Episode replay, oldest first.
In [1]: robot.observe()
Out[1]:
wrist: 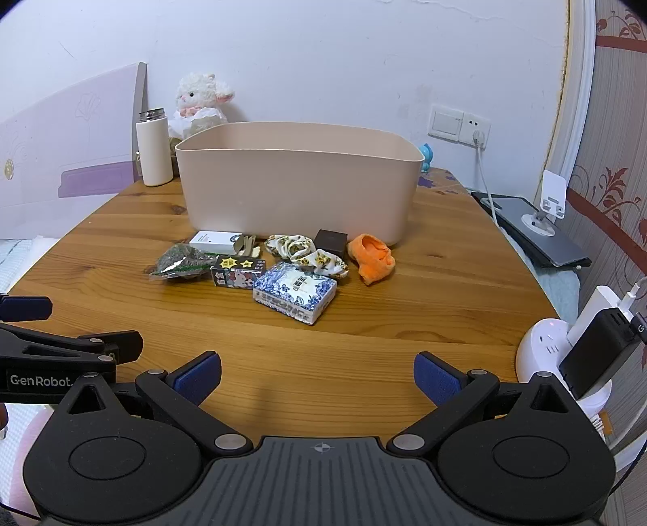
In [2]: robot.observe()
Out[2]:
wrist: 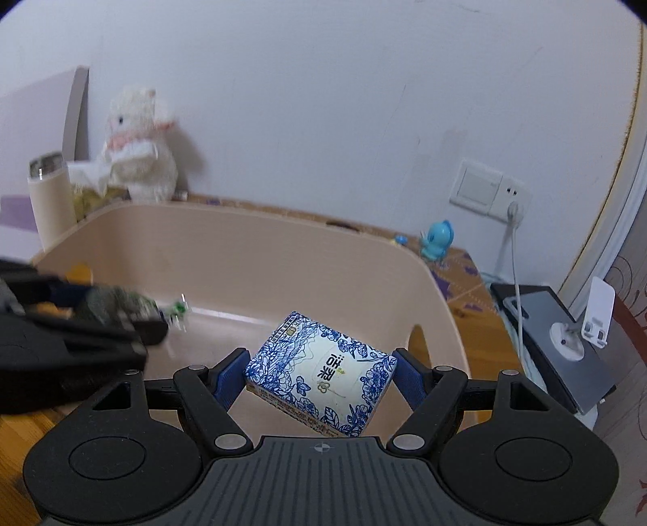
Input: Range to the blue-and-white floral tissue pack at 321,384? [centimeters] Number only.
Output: 11.9
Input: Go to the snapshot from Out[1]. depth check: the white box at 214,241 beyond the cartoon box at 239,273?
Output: yes
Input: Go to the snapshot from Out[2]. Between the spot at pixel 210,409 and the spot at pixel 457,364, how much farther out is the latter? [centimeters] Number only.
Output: 9.1
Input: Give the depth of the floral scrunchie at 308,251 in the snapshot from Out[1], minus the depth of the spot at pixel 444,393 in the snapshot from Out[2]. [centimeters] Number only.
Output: 19.6
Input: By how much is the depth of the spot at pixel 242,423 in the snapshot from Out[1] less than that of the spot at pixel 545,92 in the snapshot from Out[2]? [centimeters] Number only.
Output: 17.2
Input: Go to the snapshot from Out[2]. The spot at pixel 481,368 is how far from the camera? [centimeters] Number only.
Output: 31.8
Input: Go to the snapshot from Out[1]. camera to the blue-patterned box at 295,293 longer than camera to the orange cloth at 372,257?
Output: no
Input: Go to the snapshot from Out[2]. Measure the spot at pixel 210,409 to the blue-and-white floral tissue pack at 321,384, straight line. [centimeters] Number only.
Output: 5.8
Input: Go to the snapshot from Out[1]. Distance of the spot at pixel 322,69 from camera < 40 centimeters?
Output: no
